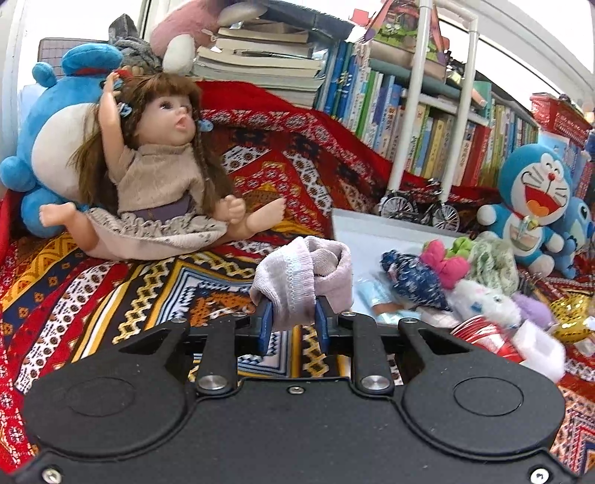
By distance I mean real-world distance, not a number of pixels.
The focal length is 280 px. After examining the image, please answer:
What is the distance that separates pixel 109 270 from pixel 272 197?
10.12 inches

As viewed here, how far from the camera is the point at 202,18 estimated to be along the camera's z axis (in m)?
0.324

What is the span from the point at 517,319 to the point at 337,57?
439 mm

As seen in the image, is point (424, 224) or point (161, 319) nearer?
point (161, 319)

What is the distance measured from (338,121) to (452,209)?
0.893ft

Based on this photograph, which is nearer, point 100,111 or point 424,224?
point 100,111

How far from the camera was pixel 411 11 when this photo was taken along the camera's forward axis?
39.2 centimetres

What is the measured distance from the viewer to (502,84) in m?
0.526

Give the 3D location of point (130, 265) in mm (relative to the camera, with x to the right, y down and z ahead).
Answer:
(-166, 30, 243)

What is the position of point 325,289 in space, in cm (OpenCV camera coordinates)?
(1.6, 2.9, 14.5)

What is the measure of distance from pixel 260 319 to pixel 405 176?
1.503ft

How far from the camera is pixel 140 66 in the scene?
36.4 centimetres

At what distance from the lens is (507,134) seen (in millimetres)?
477

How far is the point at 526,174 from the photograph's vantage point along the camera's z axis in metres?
0.353

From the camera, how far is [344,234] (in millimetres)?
401

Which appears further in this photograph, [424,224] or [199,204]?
[424,224]

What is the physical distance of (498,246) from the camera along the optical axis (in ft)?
0.932
